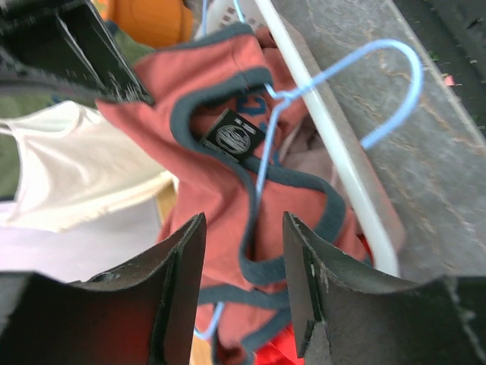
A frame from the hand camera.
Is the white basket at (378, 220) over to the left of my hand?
nope
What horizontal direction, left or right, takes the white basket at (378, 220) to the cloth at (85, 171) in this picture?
left
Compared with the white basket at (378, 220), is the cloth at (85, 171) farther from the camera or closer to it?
farther
